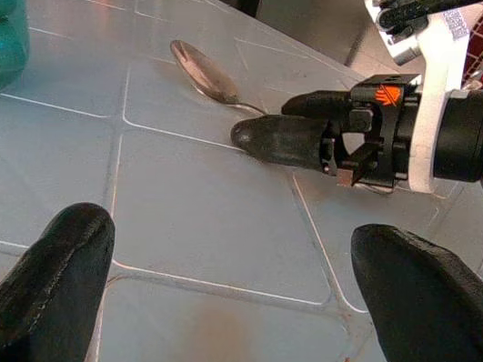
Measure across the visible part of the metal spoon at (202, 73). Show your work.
True size ≈ 7.4 cm
Edges: (171, 43), (239, 108)
Size in the image = sqrt((239 - 171)^2 + (108 - 43)^2) = 94 px
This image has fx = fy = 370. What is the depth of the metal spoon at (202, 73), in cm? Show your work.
Distance from the camera = focal length * true size / size in the image = 370 * 7.4 / 94 = 29.1 cm
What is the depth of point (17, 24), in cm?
19.1
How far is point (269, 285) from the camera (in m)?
0.167
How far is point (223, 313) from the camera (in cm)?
15.2
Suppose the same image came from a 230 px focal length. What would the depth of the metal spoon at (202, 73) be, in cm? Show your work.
Distance from the camera = focal length * true size / size in the image = 230 * 7.4 / 94 = 18.1 cm
